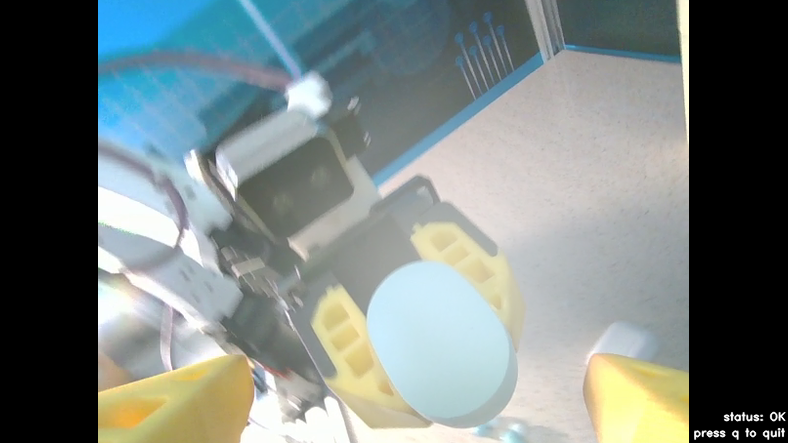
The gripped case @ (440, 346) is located 0.03 m from the end effector's fingertips.
